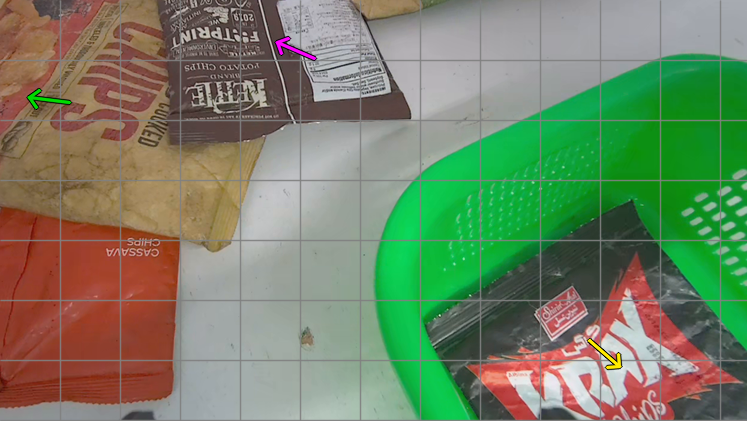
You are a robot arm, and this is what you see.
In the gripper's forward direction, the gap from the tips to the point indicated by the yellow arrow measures 10.3cm.
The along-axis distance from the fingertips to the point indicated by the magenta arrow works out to 24.7cm.
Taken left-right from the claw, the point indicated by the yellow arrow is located 17.2cm right.
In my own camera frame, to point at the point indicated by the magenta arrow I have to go up.
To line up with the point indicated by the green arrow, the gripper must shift left.
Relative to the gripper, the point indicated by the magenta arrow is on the left.
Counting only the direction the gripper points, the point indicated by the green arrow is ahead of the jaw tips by 19.7cm.
